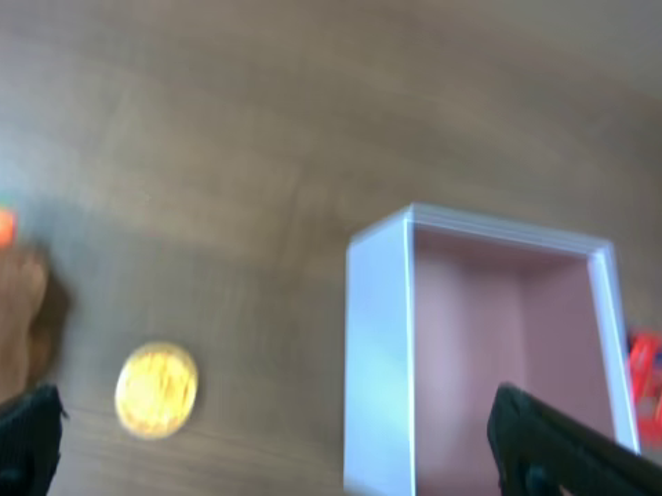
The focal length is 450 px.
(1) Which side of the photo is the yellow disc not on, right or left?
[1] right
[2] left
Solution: 1
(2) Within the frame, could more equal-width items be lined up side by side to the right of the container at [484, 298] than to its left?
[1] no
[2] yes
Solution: 1
